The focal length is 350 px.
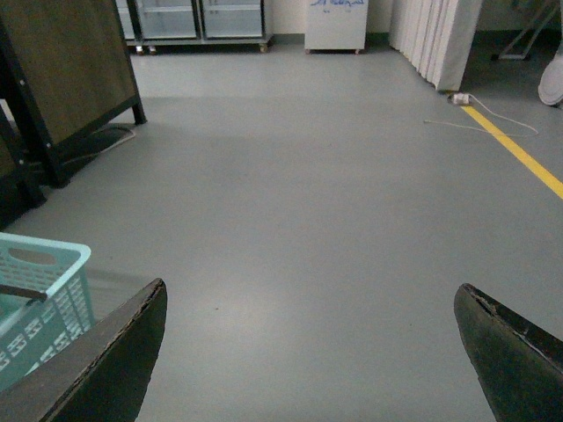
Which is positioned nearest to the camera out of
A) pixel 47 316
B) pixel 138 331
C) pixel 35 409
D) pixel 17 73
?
pixel 35 409

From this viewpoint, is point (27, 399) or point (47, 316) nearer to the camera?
point (27, 399)

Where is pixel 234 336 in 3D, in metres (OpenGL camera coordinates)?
(-0.096, -0.246, -0.709)

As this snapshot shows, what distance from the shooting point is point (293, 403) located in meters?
0.60

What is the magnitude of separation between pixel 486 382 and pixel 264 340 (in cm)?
65.4

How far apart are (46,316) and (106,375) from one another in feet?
1.95

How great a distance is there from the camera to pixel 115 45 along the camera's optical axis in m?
1.46

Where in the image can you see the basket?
(53, 255)

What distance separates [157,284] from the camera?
0.09m

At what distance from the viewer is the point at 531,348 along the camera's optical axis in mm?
73

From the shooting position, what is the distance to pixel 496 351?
8.2 cm

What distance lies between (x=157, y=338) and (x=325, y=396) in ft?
1.95

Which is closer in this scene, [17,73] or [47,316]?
[47,316]

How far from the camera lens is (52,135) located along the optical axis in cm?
114.4

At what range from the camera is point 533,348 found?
7.2 cm

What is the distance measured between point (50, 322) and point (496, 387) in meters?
0.64

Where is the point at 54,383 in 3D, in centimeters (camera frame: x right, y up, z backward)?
(-4.1, -3.0, -6.2)

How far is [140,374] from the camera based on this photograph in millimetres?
84
